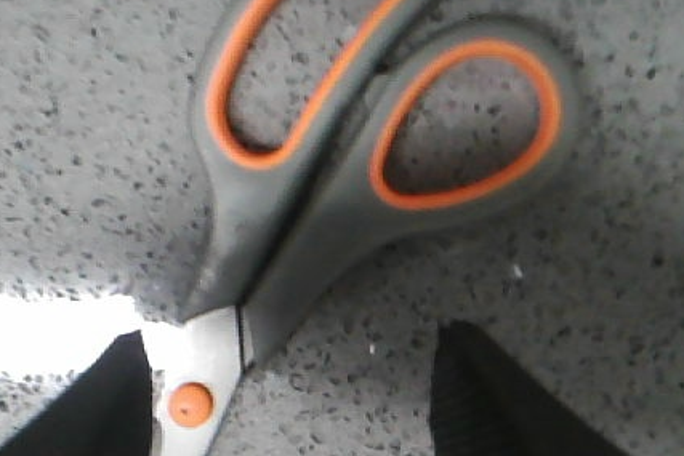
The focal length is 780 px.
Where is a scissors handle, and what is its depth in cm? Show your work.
Pixel: (258, 186)
Endpoints: (210, 42), (338, 124)
Size in pixels = sqrt((338 - 210)**2 + (124 - 42)**2) = 152 px
Actual size ~ 3.3 cm
Distance = focal length * actual size / size in pixels = 780 * 3.3 / 152 = 16.9 cm
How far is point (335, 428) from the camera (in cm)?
17.8
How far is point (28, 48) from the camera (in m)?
0.182
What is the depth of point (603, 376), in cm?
17.5
